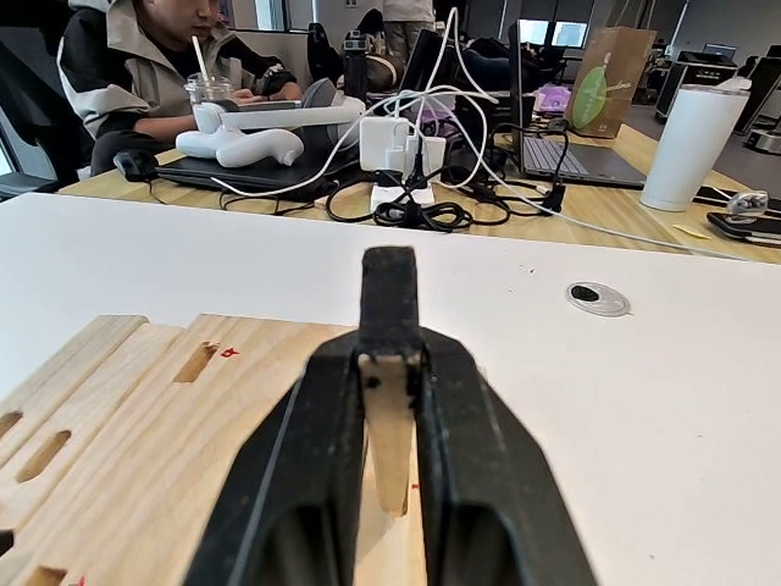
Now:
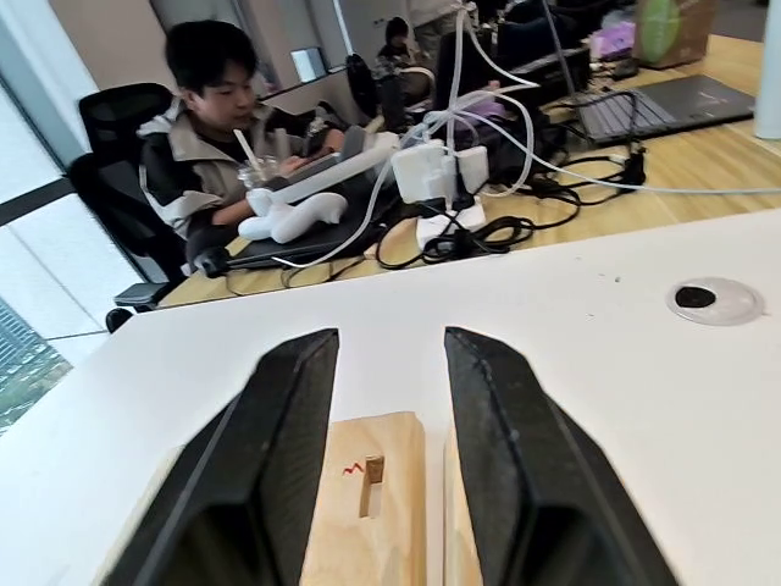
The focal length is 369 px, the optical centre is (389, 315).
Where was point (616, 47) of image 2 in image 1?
[553, 106]
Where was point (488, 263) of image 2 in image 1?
[432, 237]
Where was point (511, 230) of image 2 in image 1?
[454, 217]
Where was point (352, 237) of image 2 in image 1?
[305, 181]
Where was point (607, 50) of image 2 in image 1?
[545, 107]
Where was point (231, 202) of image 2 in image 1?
[160, 114]
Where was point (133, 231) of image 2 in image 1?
[26, 113]
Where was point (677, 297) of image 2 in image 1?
[572, 291]
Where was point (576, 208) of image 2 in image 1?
[507, 215]
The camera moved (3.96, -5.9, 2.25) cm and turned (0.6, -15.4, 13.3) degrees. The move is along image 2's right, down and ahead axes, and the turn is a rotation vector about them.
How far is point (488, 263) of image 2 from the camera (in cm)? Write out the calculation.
Same point in image 1: (432, 237)
Lens distortion: small
Without the rotation = (432, 237) rotated by (-0.6, 15.4, -13.3) degrees = (517, 216)
Disparity in y = 216 - 263 = -47 px
Pixels from centre = 216 - 315 = -99 px
Depth = (focal length × move down - pixels from centre × move ahead) / disparity = (369 × (-5.9) - (-99) × 2.25) / (-47) = (-2177.1 - (-222.75)) / (-47) = -1954.35 / (-47) = 41.6 cm
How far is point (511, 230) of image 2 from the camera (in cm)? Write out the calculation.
Same point in image 1: (454, 217)
Lens distortion: small
Without the rotation = (454, 217) rotated by (-0.6, 15.4, -13.3) degrees = (536, 188)
Disparity in y = 188 - 230 = -42 px
Pixels from centre = 188 - 315 = -127 px
Depth = (focal length × move down - pixels from centre × move ahead) / disparity = (369 × (-5.9) - (-127) × 2.25) / (-42) = (-2177.1 - (-285.75)) / (-42) = -1891.35 / (-42) = 45.0 cm
